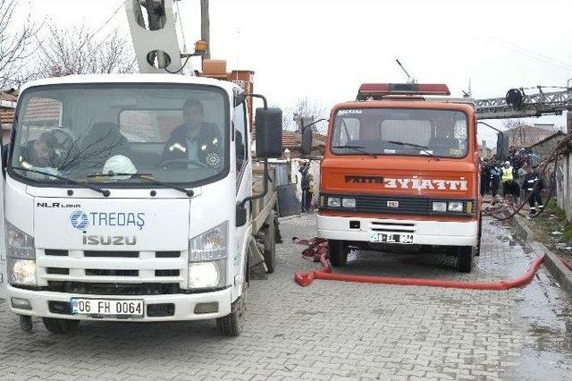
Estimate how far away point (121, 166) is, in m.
5.551
